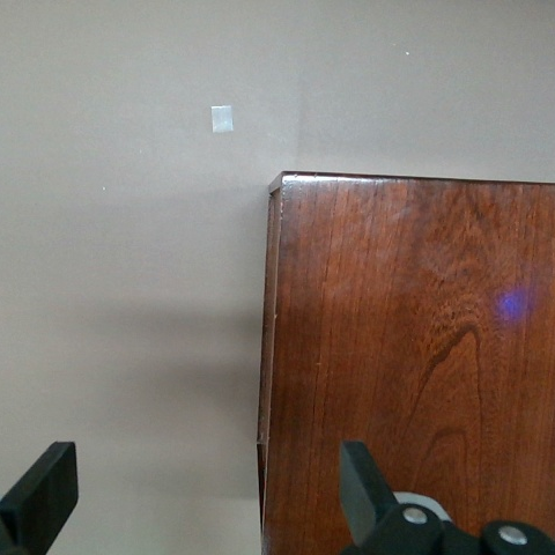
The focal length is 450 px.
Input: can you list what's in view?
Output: a brown wooden piece, a plain greyish surface with a small pale square on it, and black gripper parts.
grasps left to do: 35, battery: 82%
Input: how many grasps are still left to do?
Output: 35 grasps
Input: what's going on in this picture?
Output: a robot gripper's dark fingers are in front of a glossy reddish-brown wooden piece, with a plain greyish surface beside it.
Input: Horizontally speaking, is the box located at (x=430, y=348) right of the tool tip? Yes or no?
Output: Yes.
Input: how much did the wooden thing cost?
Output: can't tell from the photo
